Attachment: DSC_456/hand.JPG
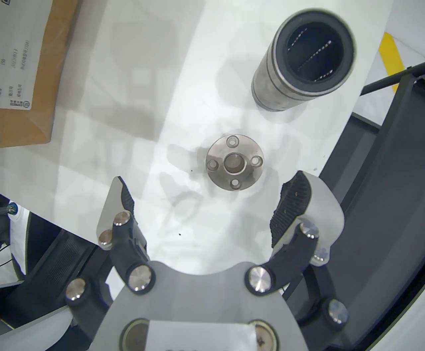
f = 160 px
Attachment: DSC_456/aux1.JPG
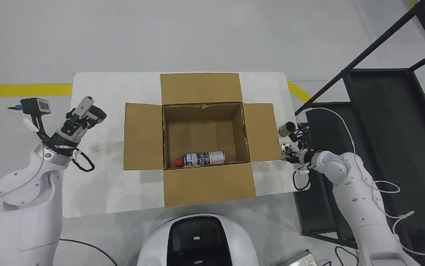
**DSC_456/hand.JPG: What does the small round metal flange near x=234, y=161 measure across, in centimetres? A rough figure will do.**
6 centimeters

